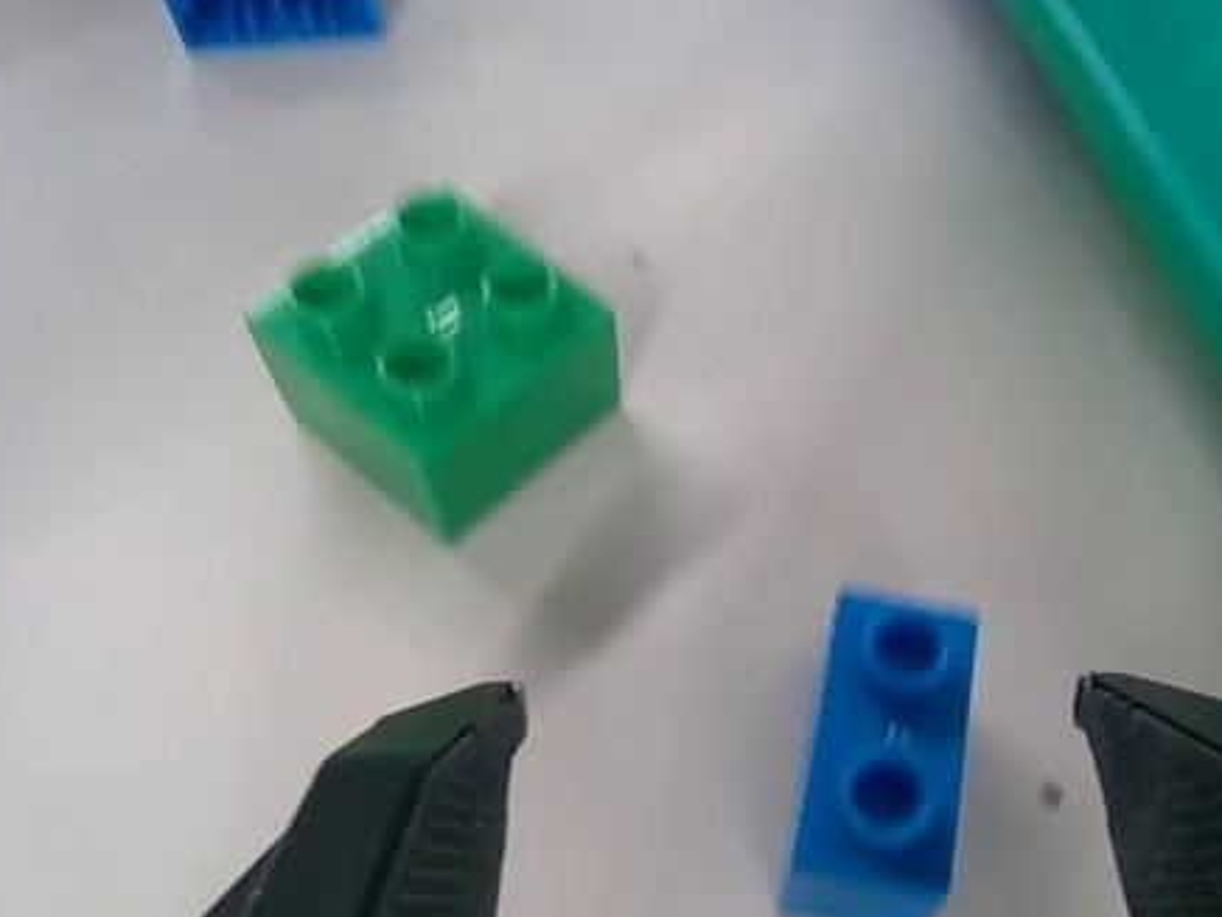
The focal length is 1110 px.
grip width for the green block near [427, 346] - 3.7 cm
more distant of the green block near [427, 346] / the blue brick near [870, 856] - The green block
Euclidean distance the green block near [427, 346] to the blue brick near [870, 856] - 7.8 cm
